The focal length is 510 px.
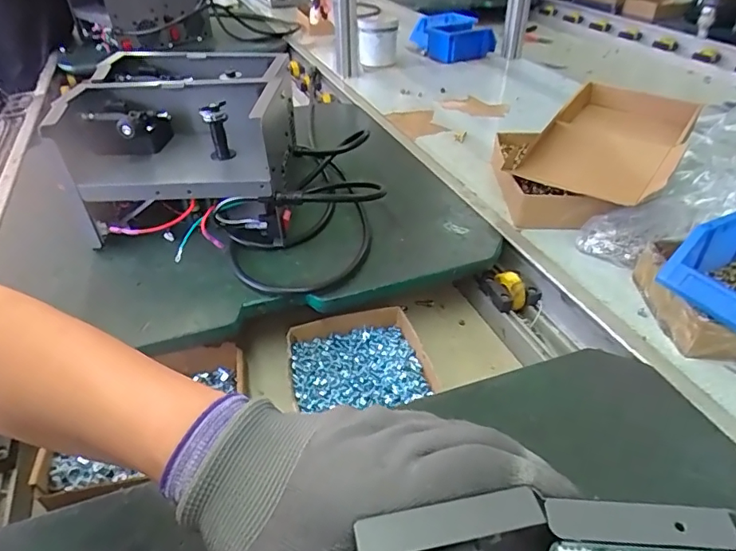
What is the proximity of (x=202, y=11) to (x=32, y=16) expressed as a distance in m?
0.426

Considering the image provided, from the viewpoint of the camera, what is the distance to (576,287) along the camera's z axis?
57.2 centimetres

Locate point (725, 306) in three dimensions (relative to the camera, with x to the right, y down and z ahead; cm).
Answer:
(32.5, 2.8, 46.1)

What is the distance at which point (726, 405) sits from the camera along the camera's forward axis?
44.0 centimetres

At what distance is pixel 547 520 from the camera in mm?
188

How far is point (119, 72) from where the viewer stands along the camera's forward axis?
0.728 metres

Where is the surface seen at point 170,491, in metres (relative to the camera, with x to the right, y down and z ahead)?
(-0.088, 0.096, 0.225)

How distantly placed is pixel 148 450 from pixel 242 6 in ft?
6.723

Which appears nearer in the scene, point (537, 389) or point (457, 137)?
point (537, 389)

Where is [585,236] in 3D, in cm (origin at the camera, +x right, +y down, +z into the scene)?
(27.2, -4.8, 63.4)

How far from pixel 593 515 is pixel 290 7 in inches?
70.19

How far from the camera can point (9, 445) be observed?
439mm

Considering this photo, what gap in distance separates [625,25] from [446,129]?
104.6cm

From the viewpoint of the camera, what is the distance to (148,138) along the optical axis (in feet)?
1.977

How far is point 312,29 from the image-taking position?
1.394 m

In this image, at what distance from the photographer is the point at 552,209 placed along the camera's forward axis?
0.685 metres

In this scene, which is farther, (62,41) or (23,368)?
(62,41)

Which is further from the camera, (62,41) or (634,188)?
(62,41)

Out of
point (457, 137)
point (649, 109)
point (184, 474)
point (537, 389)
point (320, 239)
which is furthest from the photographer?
point (457, 137)

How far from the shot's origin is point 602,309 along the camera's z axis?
54.2 cm

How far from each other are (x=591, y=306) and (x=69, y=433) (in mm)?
491

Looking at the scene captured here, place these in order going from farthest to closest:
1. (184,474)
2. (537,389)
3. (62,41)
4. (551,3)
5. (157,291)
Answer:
(551,3) → (62,41) → (157,291) → (537,389) → (184,474)

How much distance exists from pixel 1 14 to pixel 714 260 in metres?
1.619
